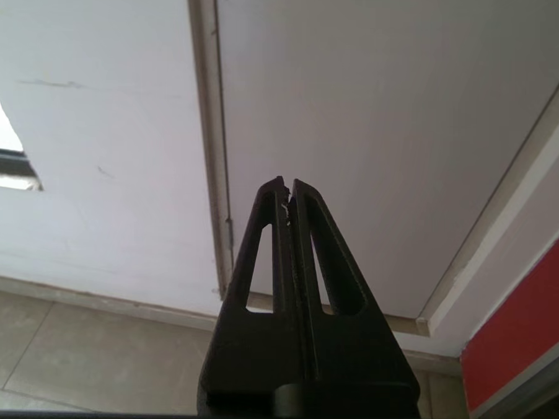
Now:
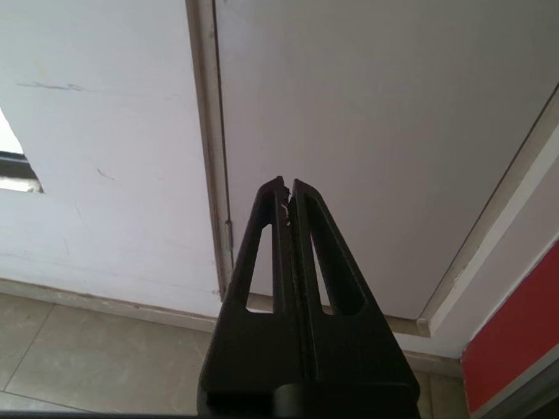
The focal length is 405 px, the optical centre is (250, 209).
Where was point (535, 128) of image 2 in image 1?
[536, 128]
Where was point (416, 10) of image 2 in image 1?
[418, 9]
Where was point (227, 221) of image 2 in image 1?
[227, 220]
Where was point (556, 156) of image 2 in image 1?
[557, 156]
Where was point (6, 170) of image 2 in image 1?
[5, 168]
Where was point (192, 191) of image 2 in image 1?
[192, 189]
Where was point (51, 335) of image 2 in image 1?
[50, 333]
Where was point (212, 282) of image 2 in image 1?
[212, 280]
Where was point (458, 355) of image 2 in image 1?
[457, 354]
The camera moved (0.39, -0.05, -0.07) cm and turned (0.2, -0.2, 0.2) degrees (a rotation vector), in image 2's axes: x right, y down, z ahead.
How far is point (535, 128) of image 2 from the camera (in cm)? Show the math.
Match in image 1: (536, 128)
Lens distortion: small
Without the rotation = (536, 128) rotated by (-0.2, 0.2, -0.2) degrees = (538, 128)
Shift in x = 538 - 535 = 3 px, too small to triangulate
Depth ~ 62.7 cm
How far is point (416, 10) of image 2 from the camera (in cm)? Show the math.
Match in image 1: (418, 9)
Lens distortion: small
Without the rotation = (418, 9) rotated by (-0.2, 0.2, -0.2) degrees = (419, 10)
Shift in x = 419 - 416 = 3 px, too small to triangulate
Depth ~ 54.5 cm
